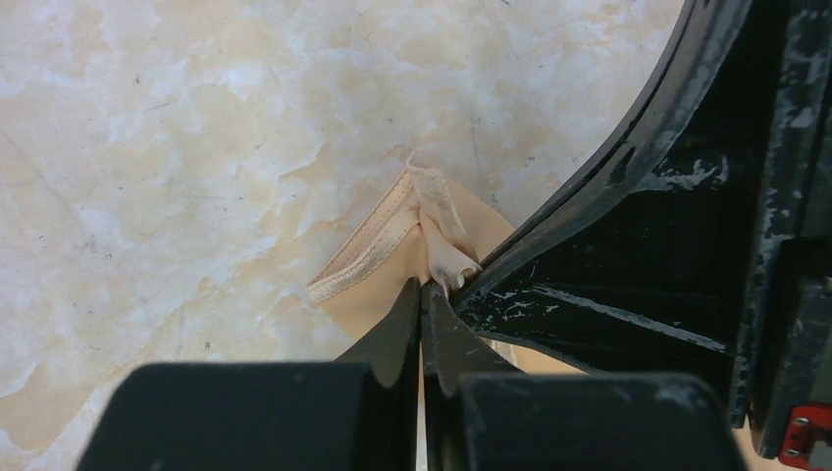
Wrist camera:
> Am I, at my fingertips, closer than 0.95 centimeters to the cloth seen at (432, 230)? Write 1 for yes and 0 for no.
0
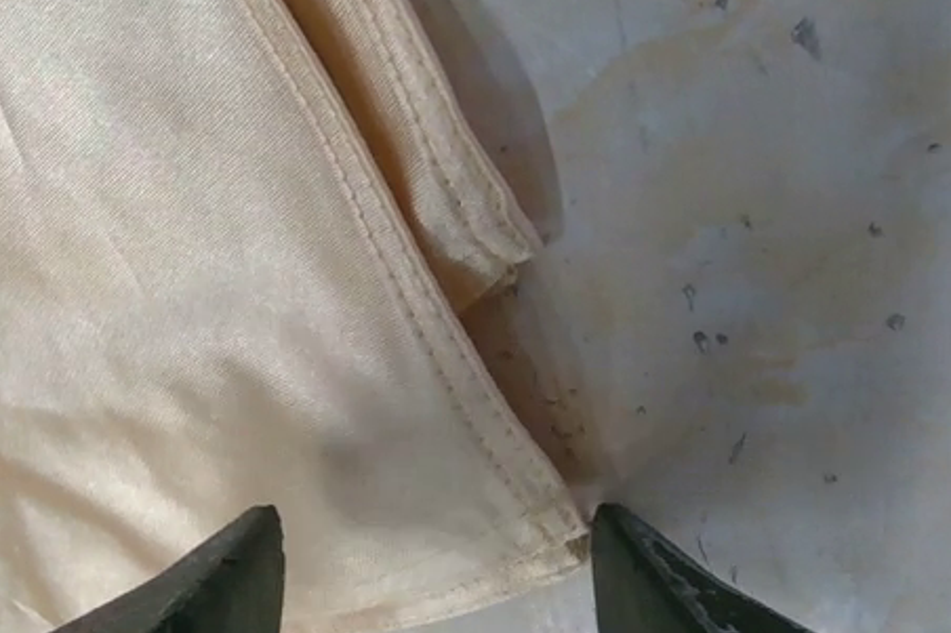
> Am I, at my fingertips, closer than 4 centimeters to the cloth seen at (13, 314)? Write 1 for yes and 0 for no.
0
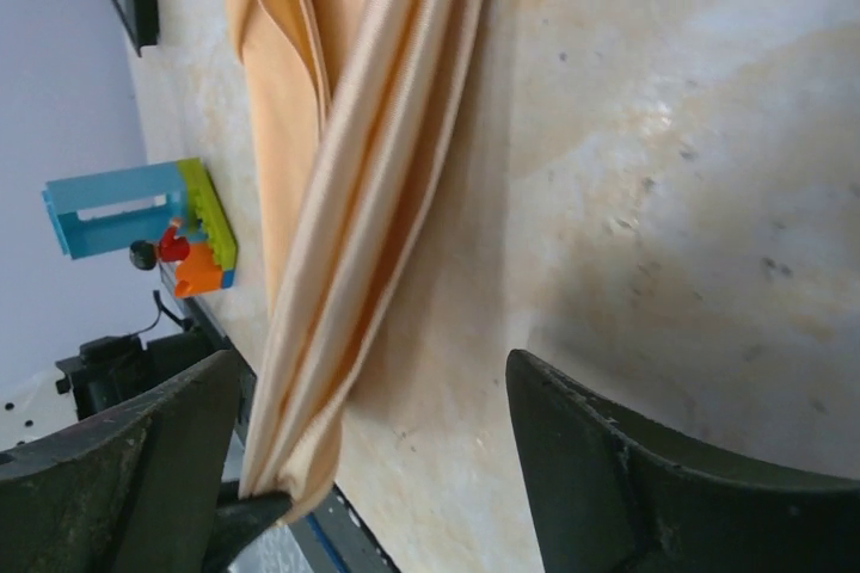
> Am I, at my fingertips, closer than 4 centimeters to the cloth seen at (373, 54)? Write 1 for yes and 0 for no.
0
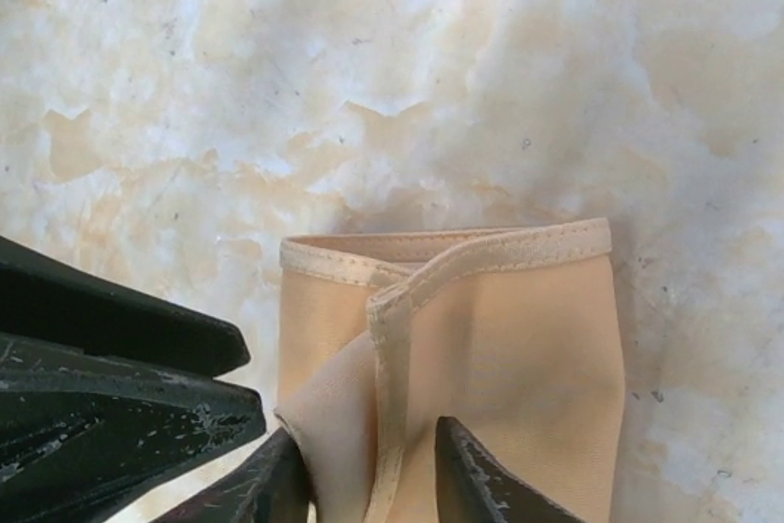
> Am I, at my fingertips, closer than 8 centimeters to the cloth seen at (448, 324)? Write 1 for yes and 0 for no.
1
